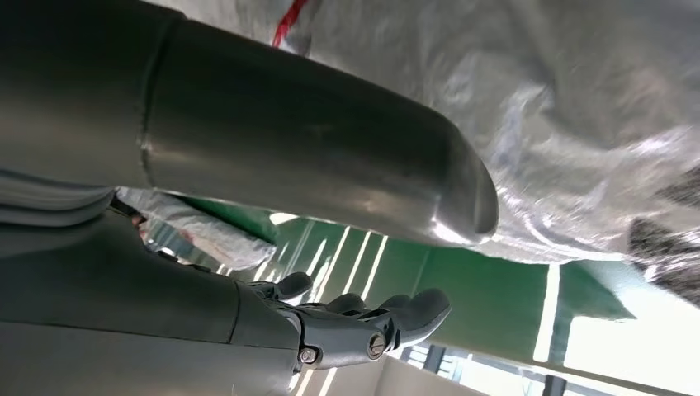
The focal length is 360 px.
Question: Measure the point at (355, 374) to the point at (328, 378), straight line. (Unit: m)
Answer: The segment joining the point at (355, 374) and the point at (328, 378) has a length of 0.29 m.

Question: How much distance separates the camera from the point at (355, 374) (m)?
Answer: Along the camera's viewing axis, the point at (355, 374) is 3.56 m out.

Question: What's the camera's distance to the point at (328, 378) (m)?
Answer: The camera is separated from the point at (328, 378) by 3.44 m.

